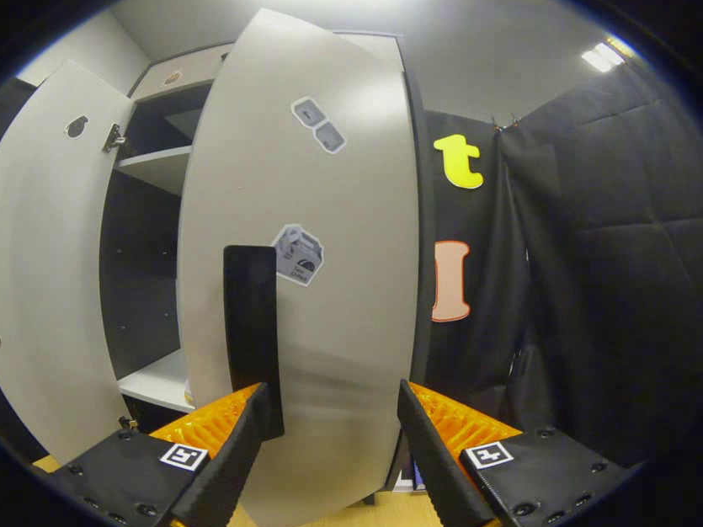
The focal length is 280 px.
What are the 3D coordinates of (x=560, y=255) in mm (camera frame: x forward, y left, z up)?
(663, -663, 36)

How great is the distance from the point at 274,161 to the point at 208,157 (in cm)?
7.6

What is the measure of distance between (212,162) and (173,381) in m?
0.431

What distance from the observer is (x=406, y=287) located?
29.4 centimetres

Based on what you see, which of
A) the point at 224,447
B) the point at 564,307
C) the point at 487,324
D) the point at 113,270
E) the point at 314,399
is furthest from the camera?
the point at 487,324

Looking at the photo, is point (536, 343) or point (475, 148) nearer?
point (536, 343)

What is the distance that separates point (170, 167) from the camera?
0.375 m

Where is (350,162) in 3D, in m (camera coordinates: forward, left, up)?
(0.273, 0.000, 0.124)

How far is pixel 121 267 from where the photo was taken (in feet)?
1.198

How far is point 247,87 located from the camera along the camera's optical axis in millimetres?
250

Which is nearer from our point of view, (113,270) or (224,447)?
(224,447)

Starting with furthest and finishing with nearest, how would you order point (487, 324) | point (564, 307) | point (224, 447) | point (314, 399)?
1. point (487, 324)
2. point (564, 307)
3. point (314, 399)
4. point (224, 447)

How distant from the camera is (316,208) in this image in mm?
263

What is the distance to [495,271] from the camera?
0.874 m

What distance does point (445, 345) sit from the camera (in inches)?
33.68

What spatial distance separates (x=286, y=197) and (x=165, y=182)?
1.291 feet

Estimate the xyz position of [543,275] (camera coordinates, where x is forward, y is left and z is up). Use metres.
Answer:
(0.749, -0.658, -0.040)

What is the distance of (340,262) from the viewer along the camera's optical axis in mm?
273

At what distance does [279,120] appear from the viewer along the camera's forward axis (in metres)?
0.254

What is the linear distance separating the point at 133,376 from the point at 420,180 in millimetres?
610

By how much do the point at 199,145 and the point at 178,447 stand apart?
1.023 ft

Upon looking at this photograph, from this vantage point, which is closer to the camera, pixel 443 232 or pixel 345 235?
pixel 345 235

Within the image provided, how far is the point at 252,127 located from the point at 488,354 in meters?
1.013
